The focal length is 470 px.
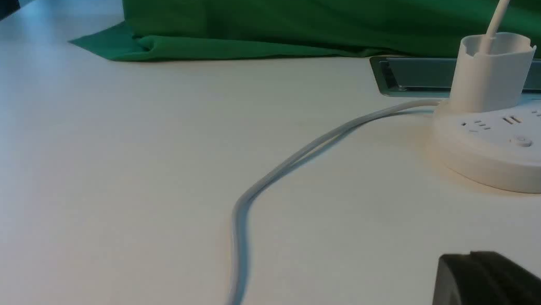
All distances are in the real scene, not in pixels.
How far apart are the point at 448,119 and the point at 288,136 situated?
5.78 inches

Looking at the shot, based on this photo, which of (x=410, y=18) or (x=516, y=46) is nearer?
(x=516, y=46)

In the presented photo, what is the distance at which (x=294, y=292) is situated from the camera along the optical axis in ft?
0.947

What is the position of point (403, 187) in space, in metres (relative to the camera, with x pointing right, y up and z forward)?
(0.108, -0.029, 0.378)

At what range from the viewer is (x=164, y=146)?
1.448 feet

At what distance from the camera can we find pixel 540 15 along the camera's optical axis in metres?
0.576

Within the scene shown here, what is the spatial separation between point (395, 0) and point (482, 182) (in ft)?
0.935

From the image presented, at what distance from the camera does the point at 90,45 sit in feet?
2.204

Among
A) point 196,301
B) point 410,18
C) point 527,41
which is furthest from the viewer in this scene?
point 410,18

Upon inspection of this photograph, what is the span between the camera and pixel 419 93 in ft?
1.720

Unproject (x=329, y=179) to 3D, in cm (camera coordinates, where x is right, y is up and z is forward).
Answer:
(4.9, -2.2, 39.0)

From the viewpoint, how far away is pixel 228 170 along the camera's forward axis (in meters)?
0.406

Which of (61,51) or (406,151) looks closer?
(406,151)

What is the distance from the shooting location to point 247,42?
62.3 centimetres

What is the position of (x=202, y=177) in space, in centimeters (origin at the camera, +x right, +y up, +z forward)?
(-5.7, -2.1, 39.7)

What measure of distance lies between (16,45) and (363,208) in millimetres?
563

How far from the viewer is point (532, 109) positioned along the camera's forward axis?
417 millimetres

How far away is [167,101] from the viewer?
521 millimetres

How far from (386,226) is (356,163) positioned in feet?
0.278

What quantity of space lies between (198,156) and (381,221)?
175mm

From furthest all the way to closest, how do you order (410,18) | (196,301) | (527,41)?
(410,18)
(527,41)
(196,301)

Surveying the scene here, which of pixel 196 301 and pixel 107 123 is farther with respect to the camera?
pixel 107 123

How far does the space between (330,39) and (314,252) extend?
1.227 ft
